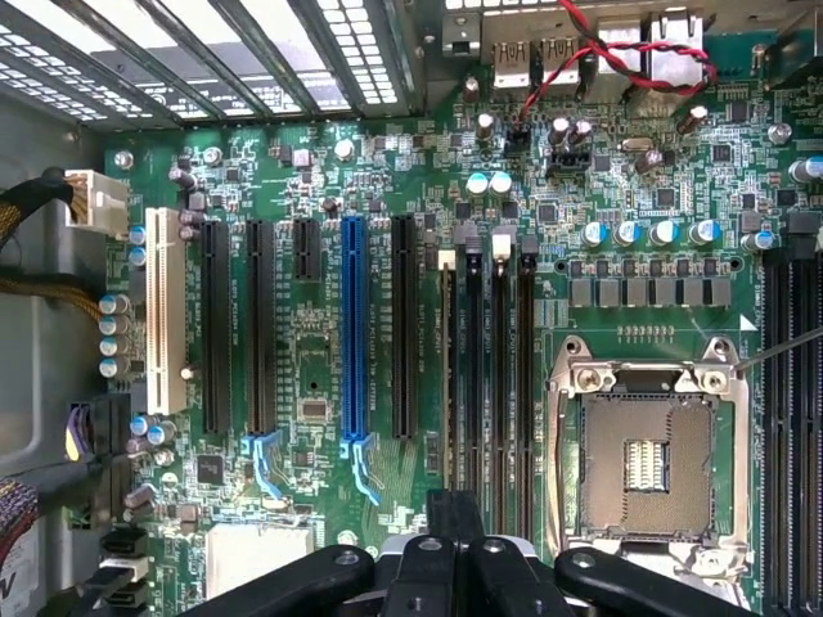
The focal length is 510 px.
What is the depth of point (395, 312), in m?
0.201
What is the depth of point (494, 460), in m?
0.206
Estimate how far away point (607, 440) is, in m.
0.201
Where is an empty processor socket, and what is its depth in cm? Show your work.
Pixel: (643, 463)
Endpoints: (644, 539), (649, 395)
Size in pixels = sqrt((649 - 644)^2 + (539 - 395)^2) = 144 px
True size: about 5.7 cm
Distance from the camera = focal length * true size / size in pixels = 510 * 5.7 / 144 = 20.2 cm
